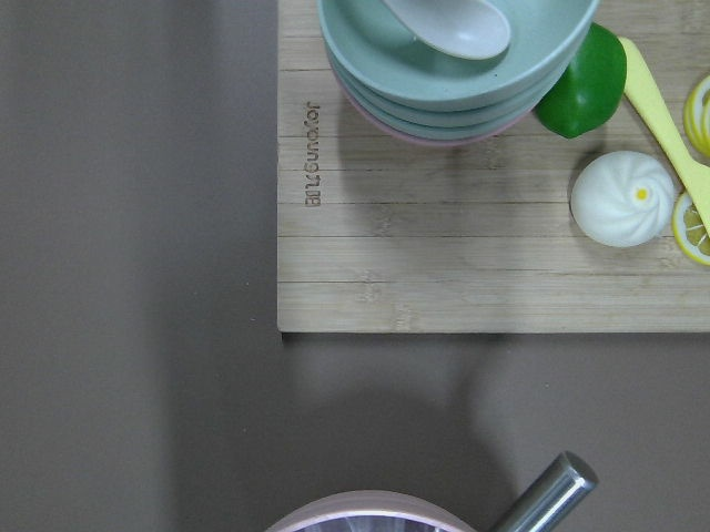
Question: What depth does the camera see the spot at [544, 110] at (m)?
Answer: 0.32 meters

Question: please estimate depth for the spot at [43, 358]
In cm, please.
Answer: 36 centimeters

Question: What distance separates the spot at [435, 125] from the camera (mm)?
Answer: 258 millimeters

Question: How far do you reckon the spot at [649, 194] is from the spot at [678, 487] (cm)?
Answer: 20 centimeters

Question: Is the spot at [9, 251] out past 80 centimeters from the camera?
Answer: no

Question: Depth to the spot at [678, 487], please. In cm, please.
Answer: 35 centimeters

